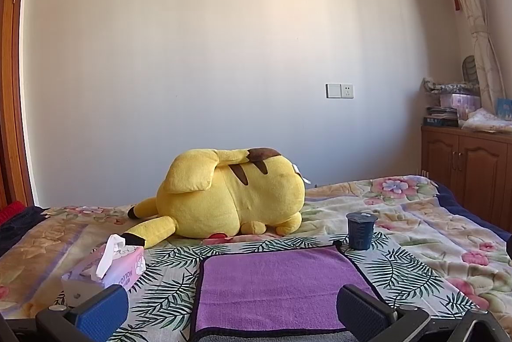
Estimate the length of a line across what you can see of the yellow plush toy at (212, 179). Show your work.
Actual size ~ 21.3 cm
Edge pixels: (210, 149), (218, 233)
Size in pixels = sqrt((218 - 210)**2 + (233 - 149)**2) = 84 px
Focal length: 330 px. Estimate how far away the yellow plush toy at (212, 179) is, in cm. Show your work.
Depth = focal length * actual size / size in pixels = 330 * 21.3 / 84 = 83.7 cm
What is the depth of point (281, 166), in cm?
83.1
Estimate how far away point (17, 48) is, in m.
1.471
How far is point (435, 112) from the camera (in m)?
1.687
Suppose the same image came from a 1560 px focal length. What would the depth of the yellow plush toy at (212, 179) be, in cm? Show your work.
Depth = focal length * actual size / size in pixels = 1560 * 21.3 / 84 = 395.6 cm
